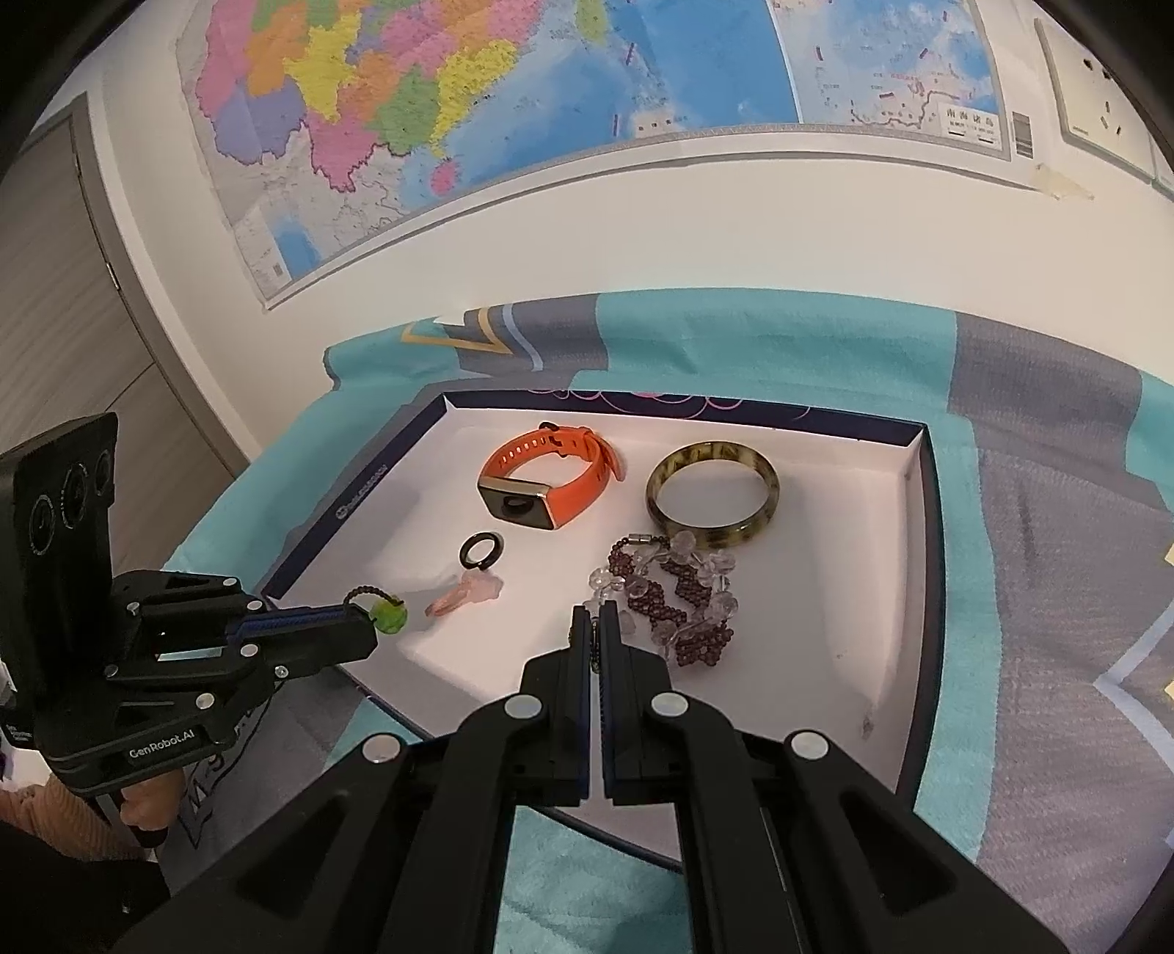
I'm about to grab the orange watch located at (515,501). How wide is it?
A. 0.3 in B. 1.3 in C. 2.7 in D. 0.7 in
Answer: C
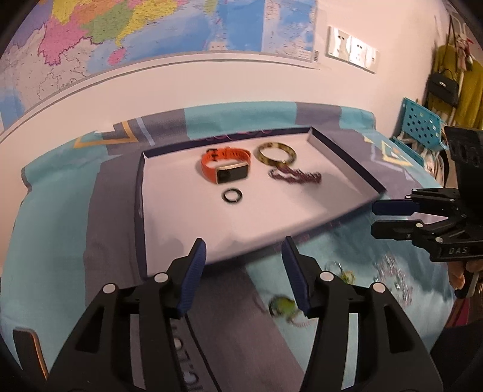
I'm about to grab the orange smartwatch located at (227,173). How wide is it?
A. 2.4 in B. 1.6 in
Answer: A
